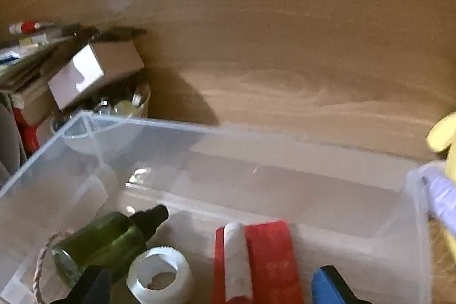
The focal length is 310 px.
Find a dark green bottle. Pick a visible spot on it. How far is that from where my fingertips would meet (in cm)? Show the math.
Where the fingertips would meet: at (212, 275), depth ≈ 12.9 cm
Dark green bottle: at (110, 241), depth ≈ 18.4 cm
Ahead = object depth - fingertip depth = 18.4 - 12.9 = 5.5 cm
Right of the fingertips ≈ -6.3 cm
Down from the fingertips ≈ -0.4 cm
Total distance = √(ahead² + right² + down²) = √(5.5² + (-6.3)² + (-0.4)²) = 8.4 cm
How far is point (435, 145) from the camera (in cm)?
22.4
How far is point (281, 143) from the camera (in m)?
0.186
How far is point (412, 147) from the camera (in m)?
0.257
